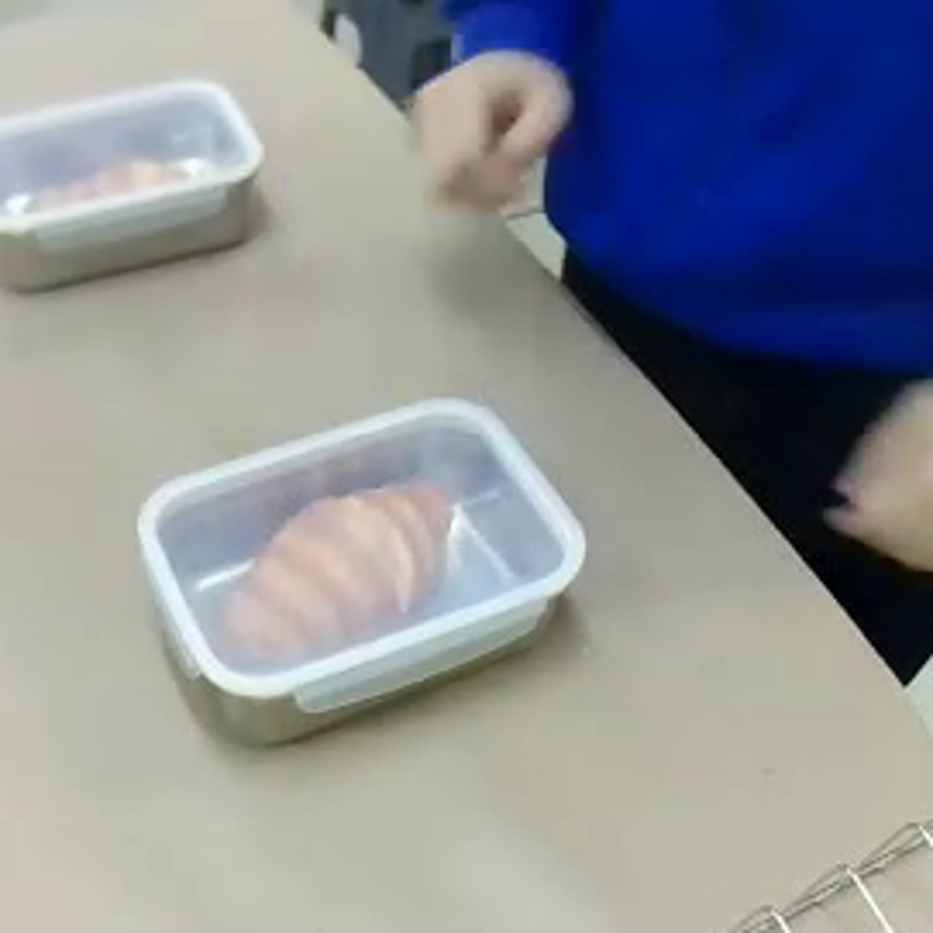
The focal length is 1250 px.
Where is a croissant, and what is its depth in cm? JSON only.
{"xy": [349, 566], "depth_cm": 60.7}
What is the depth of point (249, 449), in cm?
68.7
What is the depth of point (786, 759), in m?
0.565
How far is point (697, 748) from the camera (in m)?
0.569
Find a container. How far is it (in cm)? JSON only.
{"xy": [514, 545], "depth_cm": 61.6}
